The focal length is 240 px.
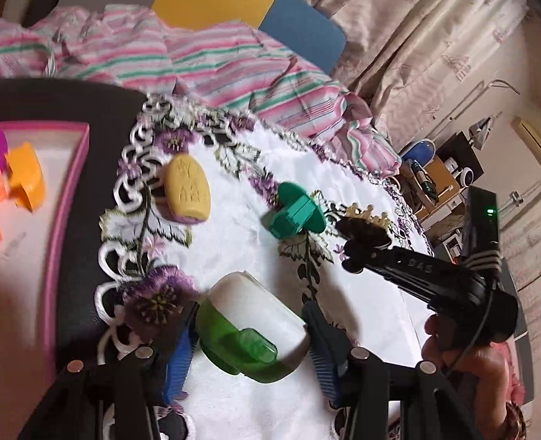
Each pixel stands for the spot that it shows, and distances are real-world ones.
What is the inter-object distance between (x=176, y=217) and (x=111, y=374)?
142 millimetres

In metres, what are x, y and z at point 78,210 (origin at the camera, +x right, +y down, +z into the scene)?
(-0.151, -0.011, 0.148)

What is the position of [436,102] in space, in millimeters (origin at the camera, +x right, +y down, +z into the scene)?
(1122, -806, 1194)

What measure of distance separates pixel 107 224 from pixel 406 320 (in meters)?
0.416

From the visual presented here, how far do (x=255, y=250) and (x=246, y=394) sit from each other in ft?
0.426

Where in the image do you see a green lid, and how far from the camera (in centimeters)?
[252, 321], 9.3 centimeters

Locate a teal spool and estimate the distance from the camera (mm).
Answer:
[296,215], 250 mm

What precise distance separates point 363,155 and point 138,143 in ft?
1.901

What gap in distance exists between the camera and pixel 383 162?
2.209ft

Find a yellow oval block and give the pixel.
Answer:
(188, 193)

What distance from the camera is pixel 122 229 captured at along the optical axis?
16.4 cm

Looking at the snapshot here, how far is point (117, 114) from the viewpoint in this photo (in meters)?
0.239

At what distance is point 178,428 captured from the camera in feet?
0.321

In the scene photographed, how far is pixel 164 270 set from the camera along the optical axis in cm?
16.2

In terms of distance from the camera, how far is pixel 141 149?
223 mm

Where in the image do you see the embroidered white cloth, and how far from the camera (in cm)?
(241, 412), 12.7 cm

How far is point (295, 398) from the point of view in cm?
15.4

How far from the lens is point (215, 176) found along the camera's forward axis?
10.24 inches

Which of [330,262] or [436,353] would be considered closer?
[436,353]

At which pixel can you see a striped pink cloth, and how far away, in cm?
(197, 57), 48.2 cm

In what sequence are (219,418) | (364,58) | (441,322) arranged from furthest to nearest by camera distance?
1. (364,58)
2. (441,322)
3. (219,418)

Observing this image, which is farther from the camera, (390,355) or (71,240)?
(390,355)

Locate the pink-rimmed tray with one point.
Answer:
(63, 219)
